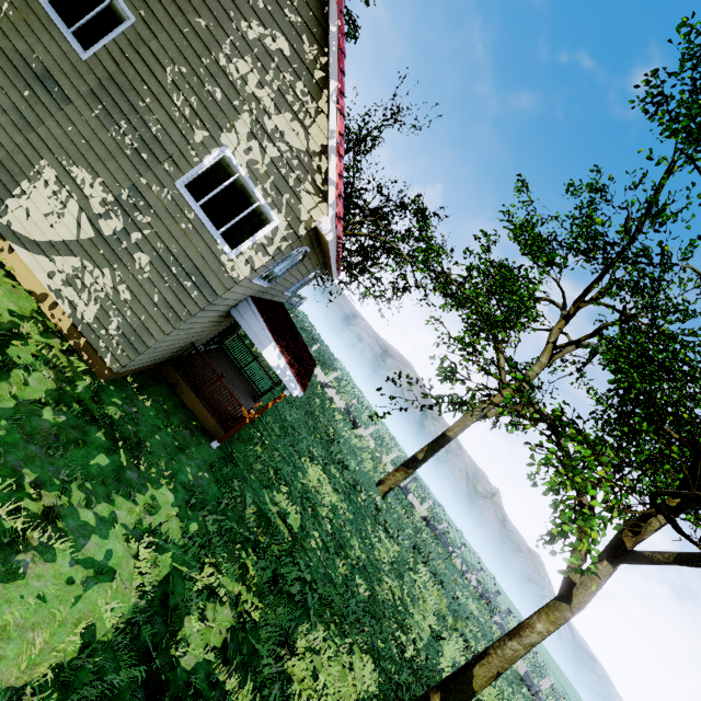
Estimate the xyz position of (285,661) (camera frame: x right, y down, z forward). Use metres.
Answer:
(-1.42, 6.79, 7.66)

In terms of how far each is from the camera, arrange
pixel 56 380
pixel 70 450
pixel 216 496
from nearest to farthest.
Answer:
pixel 70 450 → pixel 56 380 → pixel 216 496

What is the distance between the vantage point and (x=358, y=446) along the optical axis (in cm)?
2873

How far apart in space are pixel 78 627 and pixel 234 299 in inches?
268

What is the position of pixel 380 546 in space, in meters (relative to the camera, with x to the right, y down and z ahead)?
(1.60, 10.41, 18.66)

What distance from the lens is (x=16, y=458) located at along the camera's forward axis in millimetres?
5438

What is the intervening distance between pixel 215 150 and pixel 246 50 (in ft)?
7.07

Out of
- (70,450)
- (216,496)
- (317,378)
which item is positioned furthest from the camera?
(317,378)

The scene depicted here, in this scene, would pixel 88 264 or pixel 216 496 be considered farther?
pixel 216 496

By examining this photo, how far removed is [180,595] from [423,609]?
1639 cm

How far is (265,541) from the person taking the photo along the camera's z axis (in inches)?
378

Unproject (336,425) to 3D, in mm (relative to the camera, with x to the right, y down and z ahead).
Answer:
(-1097, 6010, 28078)

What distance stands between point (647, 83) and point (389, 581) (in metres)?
21.1

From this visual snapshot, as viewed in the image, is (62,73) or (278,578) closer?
(62,73)

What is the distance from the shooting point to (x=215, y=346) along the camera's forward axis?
14.4m

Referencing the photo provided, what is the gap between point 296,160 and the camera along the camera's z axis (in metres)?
7.72

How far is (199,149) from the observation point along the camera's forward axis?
7.63m

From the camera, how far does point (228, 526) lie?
862cm

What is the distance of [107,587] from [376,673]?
29.7ft

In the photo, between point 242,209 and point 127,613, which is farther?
point 242,209

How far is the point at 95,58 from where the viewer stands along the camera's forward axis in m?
7.38

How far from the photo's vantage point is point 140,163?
762 centimetres

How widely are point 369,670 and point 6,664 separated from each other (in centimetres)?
954
